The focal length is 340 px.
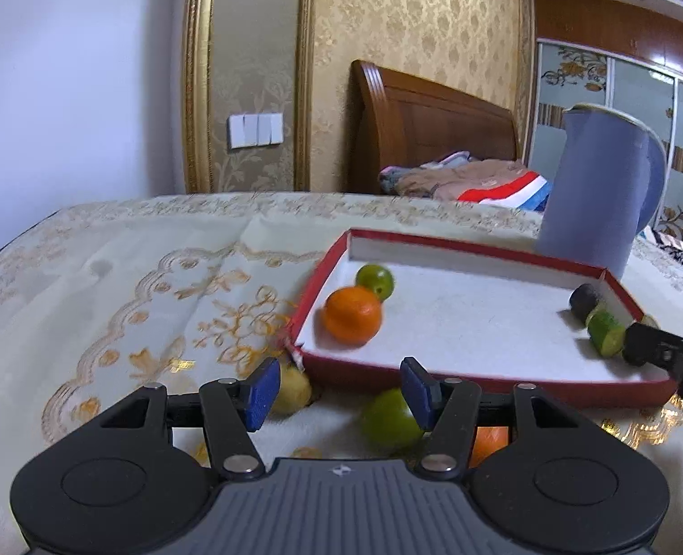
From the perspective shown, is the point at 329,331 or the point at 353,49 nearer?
the point at 329,331

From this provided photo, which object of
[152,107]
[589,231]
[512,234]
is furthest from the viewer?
[152,107]

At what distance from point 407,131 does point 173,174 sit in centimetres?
88.6

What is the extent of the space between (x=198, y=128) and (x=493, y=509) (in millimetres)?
883

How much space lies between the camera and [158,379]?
19.0 centimetres

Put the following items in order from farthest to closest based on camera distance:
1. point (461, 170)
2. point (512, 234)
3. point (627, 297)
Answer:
point (461, 170) → point (512, 234) → point (627, 297)

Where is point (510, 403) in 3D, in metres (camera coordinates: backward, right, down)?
(-0.089, 0.052, 0.038)

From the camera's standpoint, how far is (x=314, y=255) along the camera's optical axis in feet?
1.224

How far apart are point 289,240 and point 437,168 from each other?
1.062 metres

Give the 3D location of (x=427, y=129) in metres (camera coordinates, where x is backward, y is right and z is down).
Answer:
(-1.340, 0.376, -0.647)

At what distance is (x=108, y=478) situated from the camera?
0.045m

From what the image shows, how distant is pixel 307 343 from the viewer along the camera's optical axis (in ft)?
0.740

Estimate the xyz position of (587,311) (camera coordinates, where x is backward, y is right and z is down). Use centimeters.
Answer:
(-25.8, 23.4, 3.1)

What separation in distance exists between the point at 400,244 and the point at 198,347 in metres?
0.222

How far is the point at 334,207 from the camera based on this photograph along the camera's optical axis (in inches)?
20.73

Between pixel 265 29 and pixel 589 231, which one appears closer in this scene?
pixel 589 231

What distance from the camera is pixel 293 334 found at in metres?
0.206

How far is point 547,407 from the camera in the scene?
0.078 metres

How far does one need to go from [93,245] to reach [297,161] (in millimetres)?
738

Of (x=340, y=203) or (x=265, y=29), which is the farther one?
(x=265, y=29)

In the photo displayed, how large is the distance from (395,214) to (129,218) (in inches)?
17.00

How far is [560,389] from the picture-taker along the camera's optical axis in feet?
0.556

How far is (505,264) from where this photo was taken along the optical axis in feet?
1.103
